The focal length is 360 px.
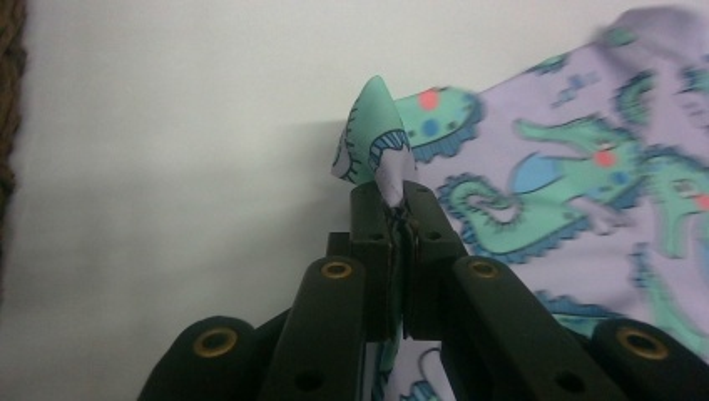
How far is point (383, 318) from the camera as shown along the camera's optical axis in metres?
0.077

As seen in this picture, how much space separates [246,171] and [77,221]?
0.183 ft

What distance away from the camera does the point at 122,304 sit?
4.26 inches

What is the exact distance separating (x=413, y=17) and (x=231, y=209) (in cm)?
14.1

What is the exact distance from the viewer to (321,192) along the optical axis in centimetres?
13.7

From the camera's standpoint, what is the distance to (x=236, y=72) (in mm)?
155

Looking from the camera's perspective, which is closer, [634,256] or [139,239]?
[139,239]

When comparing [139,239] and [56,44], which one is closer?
[139,239]

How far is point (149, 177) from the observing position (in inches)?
5.01

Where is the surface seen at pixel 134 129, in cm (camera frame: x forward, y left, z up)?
(13.4, 8.2, 2.7)

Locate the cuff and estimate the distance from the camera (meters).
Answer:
(377, 126), 0.098 meters

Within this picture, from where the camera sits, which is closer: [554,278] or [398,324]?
[398,324]

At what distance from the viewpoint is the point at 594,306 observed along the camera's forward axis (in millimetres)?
129

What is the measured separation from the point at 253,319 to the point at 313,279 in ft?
0.179

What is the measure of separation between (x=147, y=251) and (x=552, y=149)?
16.9 cm

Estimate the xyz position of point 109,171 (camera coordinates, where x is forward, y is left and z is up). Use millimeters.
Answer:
(126, 85, 10)

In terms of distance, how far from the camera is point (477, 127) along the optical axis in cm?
16.5

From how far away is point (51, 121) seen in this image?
130 millimetres
